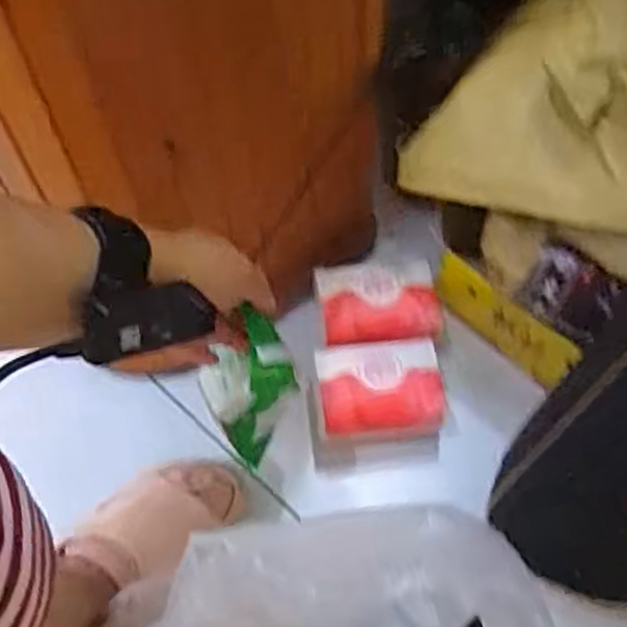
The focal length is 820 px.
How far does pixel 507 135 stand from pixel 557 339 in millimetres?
226

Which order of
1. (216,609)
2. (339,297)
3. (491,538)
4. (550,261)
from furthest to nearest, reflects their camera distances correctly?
1. (339,297)
2. (550,261)
3. (491,538)
4. (216,609)

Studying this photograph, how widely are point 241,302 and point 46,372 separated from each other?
1.025 ft

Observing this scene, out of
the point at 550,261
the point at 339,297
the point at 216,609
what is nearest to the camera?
the point at 216,609

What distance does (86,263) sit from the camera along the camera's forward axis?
418mm

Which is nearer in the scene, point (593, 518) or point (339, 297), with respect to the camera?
point (593, 518)

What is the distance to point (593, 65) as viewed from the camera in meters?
0.642

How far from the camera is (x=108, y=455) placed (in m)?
0.808

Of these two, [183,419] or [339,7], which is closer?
[339,7]

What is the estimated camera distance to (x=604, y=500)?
0.614 metres

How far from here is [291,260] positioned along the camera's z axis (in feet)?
2.561

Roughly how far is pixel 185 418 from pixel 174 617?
32.4cm

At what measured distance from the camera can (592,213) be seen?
2.182 feet

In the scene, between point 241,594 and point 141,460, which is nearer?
point 241,594

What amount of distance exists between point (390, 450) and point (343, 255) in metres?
0.200

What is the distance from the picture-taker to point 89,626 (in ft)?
2.083

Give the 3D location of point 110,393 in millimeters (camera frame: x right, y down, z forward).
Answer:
(-201, 80, 806)

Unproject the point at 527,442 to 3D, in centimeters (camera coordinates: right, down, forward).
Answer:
(17.4, 10.5, 65.7)

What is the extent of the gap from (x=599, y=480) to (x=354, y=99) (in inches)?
14.33

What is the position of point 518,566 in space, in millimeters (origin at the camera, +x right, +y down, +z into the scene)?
(152, 187, 594)

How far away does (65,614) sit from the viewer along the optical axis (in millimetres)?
641

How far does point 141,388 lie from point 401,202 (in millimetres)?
349

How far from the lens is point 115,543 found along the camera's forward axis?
0.676 meters
